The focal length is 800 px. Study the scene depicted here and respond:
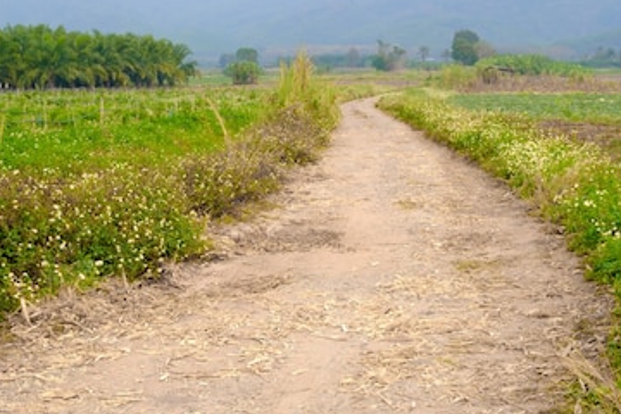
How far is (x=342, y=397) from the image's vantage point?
4.99 metres

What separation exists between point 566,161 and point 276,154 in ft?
17.8

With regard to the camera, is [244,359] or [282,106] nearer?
[244,359]

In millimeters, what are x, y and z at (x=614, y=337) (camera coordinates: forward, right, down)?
(5445, 2047, 875)

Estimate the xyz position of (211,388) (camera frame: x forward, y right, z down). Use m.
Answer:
(5.17, -0.64, 1.17)

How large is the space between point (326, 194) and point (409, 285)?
5509 millimetres

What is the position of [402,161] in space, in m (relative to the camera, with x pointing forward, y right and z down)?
(17.34, 1.99, -0.99)

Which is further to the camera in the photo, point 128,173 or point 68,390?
point 128,173

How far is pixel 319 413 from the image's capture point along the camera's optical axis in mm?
4781

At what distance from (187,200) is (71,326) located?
337 cm

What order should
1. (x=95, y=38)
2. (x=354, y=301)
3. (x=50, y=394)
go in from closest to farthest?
(x=50, y=394) < (x=354, y=301) < (x=95, y=38)

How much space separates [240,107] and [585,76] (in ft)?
184

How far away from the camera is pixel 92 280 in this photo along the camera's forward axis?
22.7 ft

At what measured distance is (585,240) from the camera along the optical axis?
8.06 metres

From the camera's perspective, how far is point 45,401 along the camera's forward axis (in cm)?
501

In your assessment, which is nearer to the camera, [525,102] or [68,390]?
[68,390]

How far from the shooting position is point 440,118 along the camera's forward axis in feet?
80.8

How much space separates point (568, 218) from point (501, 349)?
378 cm

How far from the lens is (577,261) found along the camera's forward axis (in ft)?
25.8

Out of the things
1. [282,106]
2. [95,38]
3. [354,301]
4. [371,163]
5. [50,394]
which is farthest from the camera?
[95,38]

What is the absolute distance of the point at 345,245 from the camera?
9108mm

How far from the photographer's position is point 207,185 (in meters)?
10.3

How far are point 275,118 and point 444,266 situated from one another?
1403 cm
